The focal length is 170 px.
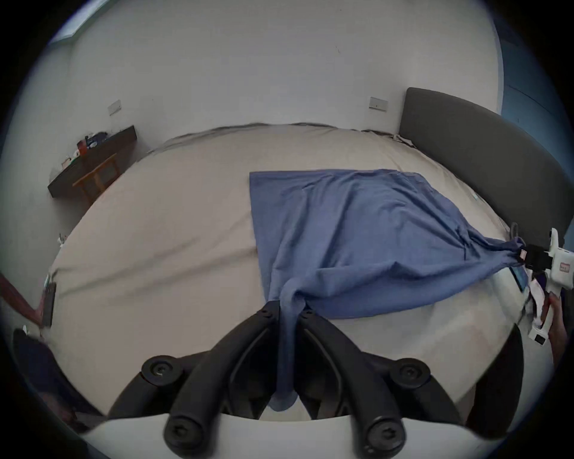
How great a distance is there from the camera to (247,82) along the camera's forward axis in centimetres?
85.3

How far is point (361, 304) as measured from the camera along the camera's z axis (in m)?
0.173

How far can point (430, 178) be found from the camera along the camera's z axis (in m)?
0.560

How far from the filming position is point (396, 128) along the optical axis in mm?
1131

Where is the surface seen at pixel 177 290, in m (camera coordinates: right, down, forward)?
(-0.173, 0.095, 0.221)

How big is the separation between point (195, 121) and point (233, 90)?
0.369 m

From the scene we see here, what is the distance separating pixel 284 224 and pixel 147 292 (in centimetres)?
26.9

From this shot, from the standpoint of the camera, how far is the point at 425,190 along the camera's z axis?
14.66 inches

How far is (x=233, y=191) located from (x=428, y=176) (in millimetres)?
813

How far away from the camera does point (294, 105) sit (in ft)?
3.321

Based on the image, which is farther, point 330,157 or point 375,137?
point 375,137

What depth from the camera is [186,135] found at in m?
1.005

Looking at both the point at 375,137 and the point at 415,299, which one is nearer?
the point at 415,299

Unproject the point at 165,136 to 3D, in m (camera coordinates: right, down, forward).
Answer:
(-0.989, -0.759, 1.008)

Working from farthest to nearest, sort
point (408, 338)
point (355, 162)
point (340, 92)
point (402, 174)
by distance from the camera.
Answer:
point (340, 92) → point (355, 162) → point (402, 174) → point (408, 338)

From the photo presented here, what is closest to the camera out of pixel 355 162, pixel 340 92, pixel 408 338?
pixel 408 338

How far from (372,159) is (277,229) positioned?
593mm

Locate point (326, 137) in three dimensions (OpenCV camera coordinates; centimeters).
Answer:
(21.6, -51.7, 84.5)

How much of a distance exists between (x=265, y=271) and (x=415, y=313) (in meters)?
0.234

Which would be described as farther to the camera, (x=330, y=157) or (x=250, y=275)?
(x=330, y=157)

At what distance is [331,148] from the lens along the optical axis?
0.703 m

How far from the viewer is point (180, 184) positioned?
0.458 metres

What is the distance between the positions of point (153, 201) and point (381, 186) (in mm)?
627
